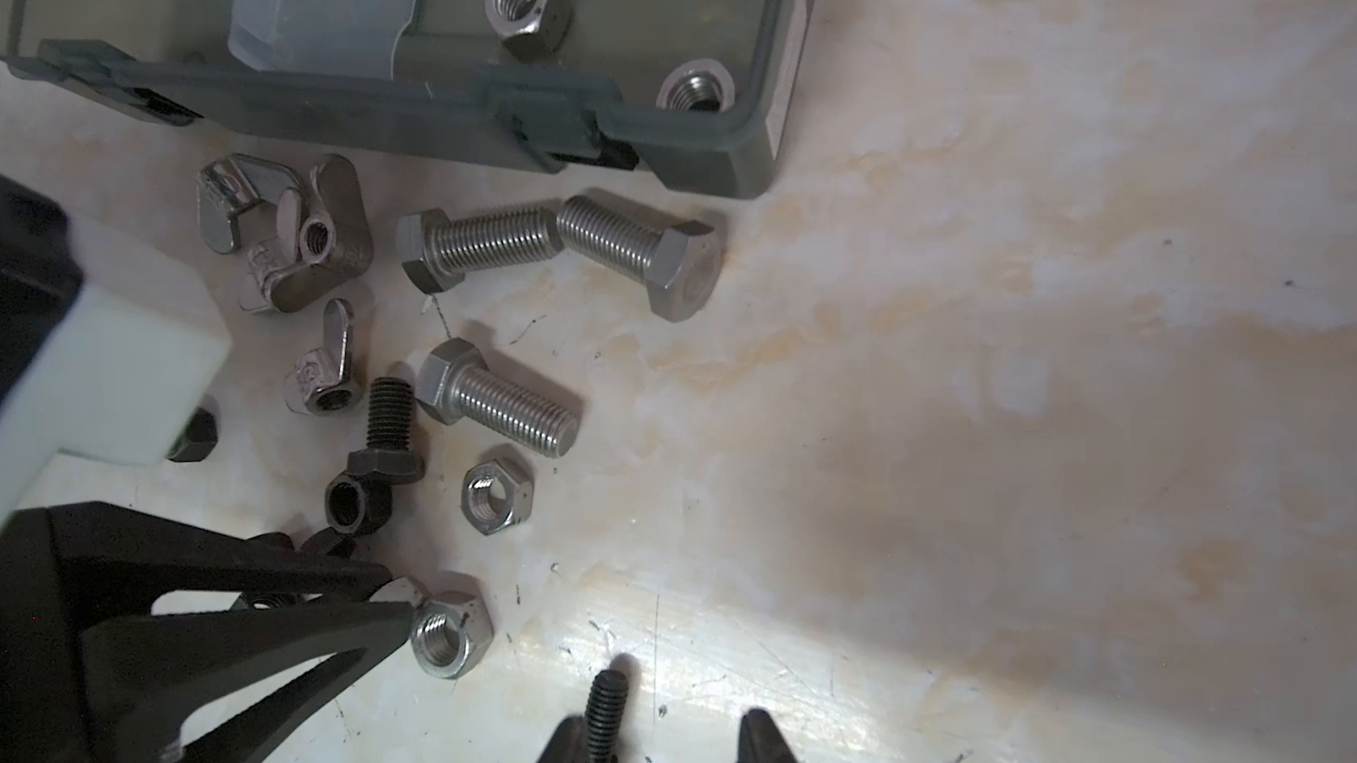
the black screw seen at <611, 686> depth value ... 169 millimeters
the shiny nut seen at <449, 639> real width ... 25 millimeters
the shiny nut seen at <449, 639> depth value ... 191 millimeters
